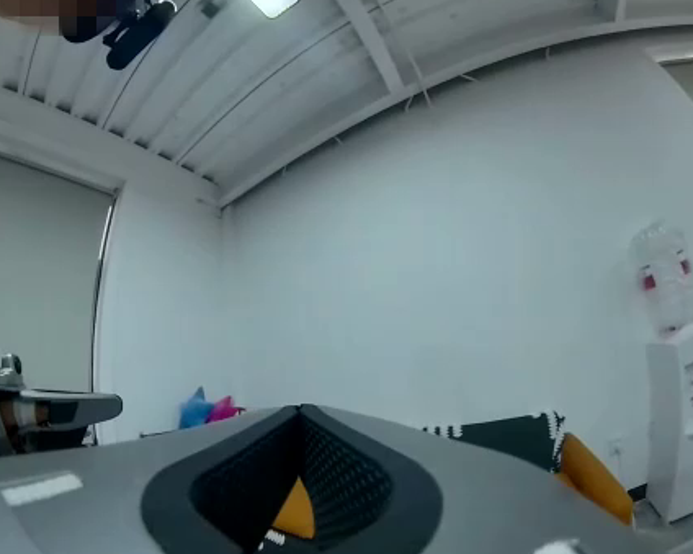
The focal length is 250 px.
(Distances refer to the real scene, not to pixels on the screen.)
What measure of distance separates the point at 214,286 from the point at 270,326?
2.216 feet

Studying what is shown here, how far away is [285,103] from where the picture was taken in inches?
62.20

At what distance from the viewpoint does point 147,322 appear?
4.451 ft

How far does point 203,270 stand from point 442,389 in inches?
77.55

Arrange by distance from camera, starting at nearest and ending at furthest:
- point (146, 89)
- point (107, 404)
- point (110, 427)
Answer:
point (107, 404) → point (110, 427) → point (146, 89)

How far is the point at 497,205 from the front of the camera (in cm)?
128.2

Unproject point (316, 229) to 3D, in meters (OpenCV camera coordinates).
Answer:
(-0.216, -0.349, 1.778)

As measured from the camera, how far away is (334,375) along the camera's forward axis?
4.857 ft

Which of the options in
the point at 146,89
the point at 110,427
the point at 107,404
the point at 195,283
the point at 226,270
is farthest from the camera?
the point at 226,270

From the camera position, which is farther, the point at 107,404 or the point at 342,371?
the point at 342,371

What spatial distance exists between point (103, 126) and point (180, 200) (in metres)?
0.89

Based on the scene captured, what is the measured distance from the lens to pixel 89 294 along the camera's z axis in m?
1.15

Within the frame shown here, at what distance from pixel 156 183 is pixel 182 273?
2.631ft

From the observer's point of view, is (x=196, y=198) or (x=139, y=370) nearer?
(x=139, y=370)

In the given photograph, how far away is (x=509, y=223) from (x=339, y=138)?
1.39m

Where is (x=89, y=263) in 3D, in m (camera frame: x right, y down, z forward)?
(-1.795, -0.114, 1.185)

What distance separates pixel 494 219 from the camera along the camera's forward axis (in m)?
1.28

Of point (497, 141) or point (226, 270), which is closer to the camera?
point (497, 141)

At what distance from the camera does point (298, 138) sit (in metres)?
1.77

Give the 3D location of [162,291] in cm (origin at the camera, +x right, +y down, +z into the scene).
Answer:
(-135.0, 10.1, 151.5)

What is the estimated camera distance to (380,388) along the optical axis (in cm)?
134.4

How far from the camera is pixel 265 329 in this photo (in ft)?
5.87

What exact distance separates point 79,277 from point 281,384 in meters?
1.66
